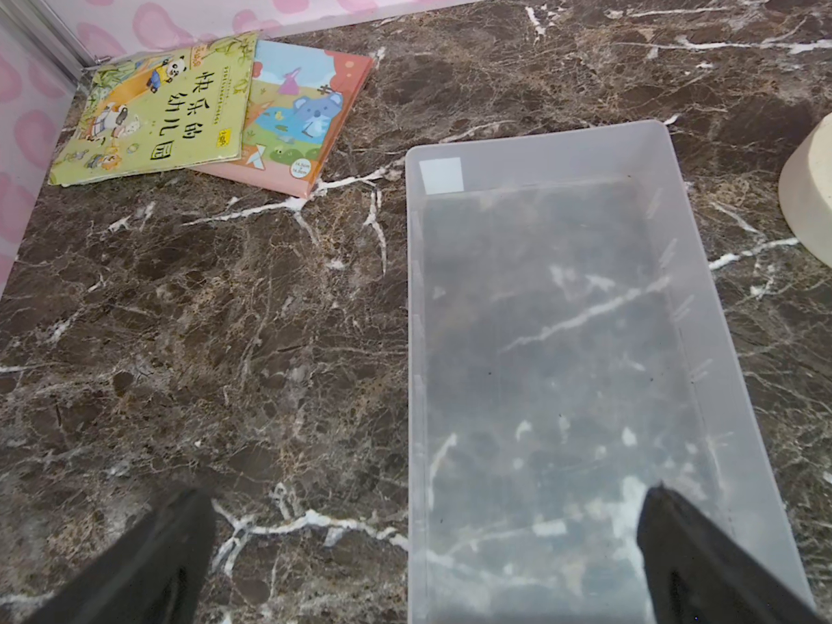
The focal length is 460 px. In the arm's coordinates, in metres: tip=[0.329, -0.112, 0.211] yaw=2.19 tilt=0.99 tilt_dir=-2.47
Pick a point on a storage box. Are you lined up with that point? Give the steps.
Storage box: pixel (538, 146)
Spot straight below the gripper: (455, 525)
Offset right in the image ≈ 0.066 m
Offset up in the image ≈ 0.210 m
Image right, in the arm's axes = (cos(yaw), sin(yaw)) = (cos(2.19), sin(2.19)) = (-0.580, 0.814)
Image up, in the arm's axes = (-sin(yaw), cos(yaw)) = (-0.814, -0.580)
Move = offset right × image right + offset up × image up = 0.066 × (-0.580, 0.814) + 0.210 × (-0.814, -0.580) = (-0.209, -0.068) m
New position = tip + move = (0.329, -0.112) + (-0.209, -0.068) = (0.120, -0.180) m
Distance to move = √((-0.209)² + (-0.068)²) = 0.220 m
Lined up (within 0.02 m)? 0.220 ≥ 0.02, so no
